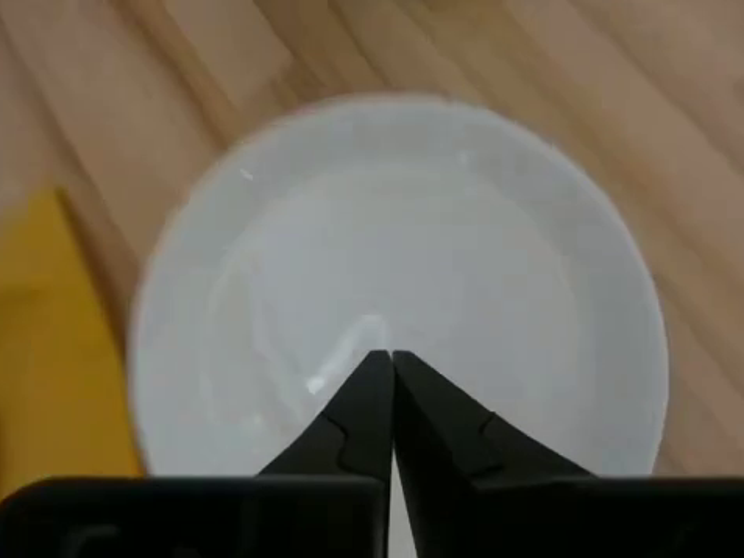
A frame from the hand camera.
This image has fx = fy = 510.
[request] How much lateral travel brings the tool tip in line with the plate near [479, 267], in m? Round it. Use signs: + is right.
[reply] 0.05
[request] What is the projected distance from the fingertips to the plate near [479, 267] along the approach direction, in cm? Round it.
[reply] 12
